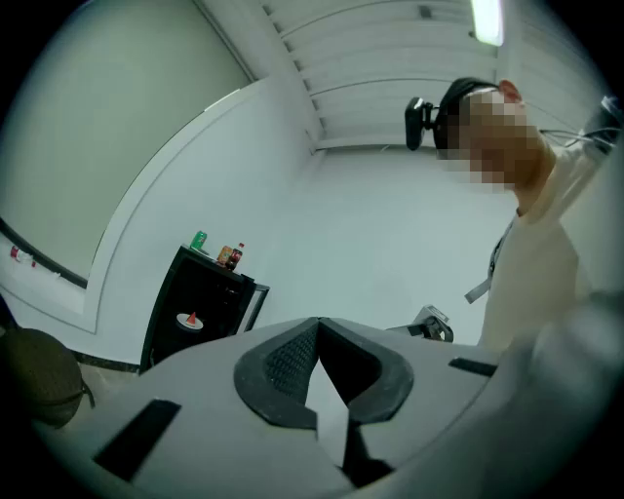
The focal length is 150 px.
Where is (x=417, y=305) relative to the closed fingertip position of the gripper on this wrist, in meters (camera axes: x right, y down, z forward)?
(0.585, 0.276, 0.603)

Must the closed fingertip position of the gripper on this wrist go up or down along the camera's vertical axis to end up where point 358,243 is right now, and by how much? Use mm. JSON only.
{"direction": "up", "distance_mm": 91}

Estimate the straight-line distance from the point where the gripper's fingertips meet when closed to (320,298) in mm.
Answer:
874

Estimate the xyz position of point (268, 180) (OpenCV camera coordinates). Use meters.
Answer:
(-0.412, -0.610, 1.223)

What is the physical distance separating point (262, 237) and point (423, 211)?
1.350 meters

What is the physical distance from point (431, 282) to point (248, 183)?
146.4 cm

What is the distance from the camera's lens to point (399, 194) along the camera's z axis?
1.075 meters

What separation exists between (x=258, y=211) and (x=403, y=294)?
1248 mm

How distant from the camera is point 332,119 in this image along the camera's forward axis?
1.408 metres

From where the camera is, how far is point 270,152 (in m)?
1.158

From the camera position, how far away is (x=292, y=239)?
122.6 cm

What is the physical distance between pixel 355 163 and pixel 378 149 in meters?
0.368

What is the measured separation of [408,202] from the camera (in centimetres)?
101.6

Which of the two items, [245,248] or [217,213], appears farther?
[245,248]

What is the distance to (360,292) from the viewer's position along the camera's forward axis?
867mm

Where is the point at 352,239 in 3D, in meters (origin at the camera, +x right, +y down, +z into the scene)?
(0.275, -0.067, 1.043)

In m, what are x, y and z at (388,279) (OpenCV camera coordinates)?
(0.456, 0.190, 0.840)

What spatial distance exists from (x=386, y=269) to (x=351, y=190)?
76.9 cm

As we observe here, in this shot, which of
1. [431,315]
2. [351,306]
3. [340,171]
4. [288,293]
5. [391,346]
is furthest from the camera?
[340,171]

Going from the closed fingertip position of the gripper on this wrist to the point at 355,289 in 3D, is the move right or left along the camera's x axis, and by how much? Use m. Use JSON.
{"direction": "right", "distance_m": 0.249}

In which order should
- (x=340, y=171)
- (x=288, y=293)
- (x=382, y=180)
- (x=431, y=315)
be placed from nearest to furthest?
(x=431, y=315) < (x=288, y=293) < (x=382, y=180) < (x=340, y=171)

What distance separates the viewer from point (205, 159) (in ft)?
2.420

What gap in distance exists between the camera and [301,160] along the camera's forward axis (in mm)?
1525

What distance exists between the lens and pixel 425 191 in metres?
0.999

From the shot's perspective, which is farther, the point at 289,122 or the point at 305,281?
the point at 289,122

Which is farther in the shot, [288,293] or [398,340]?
[288,293]

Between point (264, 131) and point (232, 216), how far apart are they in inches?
31.74
